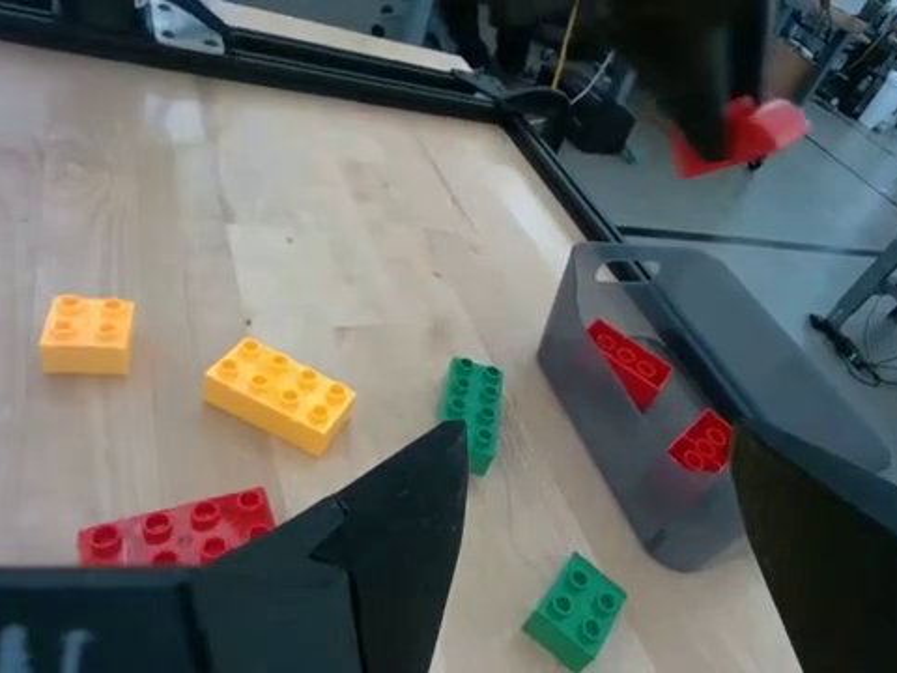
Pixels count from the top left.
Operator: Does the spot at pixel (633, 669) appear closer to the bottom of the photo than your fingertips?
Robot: yes
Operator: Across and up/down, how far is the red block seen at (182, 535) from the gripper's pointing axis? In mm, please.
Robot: left 145, down 93
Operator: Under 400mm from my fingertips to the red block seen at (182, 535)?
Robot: yes
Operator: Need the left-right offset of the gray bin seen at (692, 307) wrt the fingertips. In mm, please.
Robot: right 100
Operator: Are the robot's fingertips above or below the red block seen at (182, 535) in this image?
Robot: above
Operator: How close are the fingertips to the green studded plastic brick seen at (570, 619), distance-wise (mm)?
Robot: 185
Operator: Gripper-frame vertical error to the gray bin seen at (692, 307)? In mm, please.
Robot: down 78
